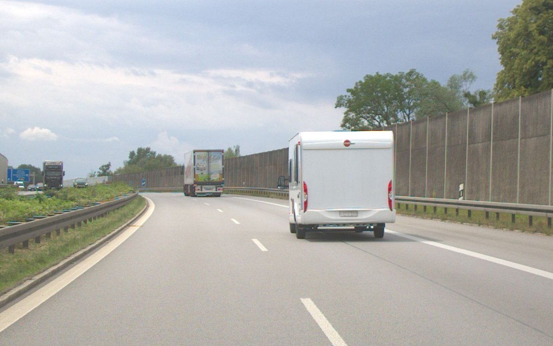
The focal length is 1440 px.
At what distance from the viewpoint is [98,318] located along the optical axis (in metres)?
15.7

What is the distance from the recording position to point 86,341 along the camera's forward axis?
44.1ft

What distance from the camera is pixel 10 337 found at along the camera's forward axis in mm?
13864

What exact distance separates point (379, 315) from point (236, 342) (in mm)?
2867

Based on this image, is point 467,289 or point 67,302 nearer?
point 67,302

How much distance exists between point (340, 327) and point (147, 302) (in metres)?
3.95

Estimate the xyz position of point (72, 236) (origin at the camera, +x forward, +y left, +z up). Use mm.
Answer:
(30975, 4398, -1362)

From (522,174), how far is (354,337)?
125 ft

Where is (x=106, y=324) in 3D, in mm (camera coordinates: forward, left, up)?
(14960, 1776, -1566)

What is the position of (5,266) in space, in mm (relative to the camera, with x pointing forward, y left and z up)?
(21571, 4074, -1397)

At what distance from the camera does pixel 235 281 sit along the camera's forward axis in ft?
69.1

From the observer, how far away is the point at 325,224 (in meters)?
33.4

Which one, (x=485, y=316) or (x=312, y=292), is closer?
(x=485, y=316)

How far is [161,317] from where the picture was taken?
15740 mm

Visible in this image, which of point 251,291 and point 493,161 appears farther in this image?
point 493,161

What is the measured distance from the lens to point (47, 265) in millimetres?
22265

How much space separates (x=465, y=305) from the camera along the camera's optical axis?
55.7ft

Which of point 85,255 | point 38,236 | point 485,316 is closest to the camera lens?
point 485,316

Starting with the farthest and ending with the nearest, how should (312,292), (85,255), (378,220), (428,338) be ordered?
(378,220) → (85,255) → (312,292) → (428,338)

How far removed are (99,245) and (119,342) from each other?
1680 cm

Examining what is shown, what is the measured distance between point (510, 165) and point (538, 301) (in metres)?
35.5

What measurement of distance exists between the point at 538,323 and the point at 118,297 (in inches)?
234

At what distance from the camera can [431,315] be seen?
51.8ft
